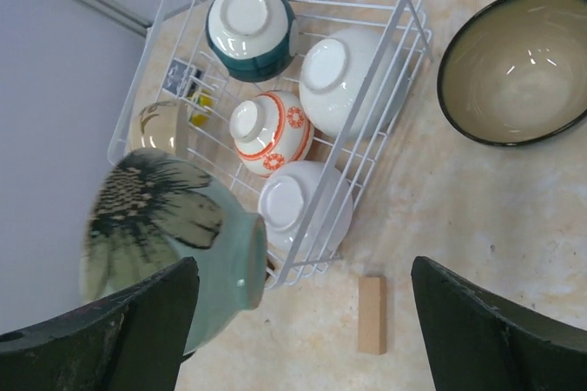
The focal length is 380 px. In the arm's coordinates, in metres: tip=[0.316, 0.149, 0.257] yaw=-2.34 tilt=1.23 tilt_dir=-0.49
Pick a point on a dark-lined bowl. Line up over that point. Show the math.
Dark-lined bowl: pixel (530, 69)
Spot straight below the gripper: (471, 290)
Gap right in the image ≈ 0.075 m
Gap up in the image ≈ 0.181 m
Image right, in the arm's axes = (cos(yaw), sin(yaw)) = (cos(-2.34), sin(-2.34)) = (-0.696, -0.718)
Image up, in the arm's axes = (-sin(yaw), cos(yaw)) = (0.718, -0.696)
Move = gap right * image right + gap up * image up = 0.075 * (-0.696, -0.718) + 0.181 * (0.718, -0.696) = (0.078, -0.180) m
Target = tip + move = (0.316, 0.149) + (0.078, -0.180) = (0.394, -0.031) m
Distance to move = sqrt(0.078^2 + (-0.180)^2) = 0.196 m
Lined up already (within 0.02 m)? 0.196 >= 0.02, so no
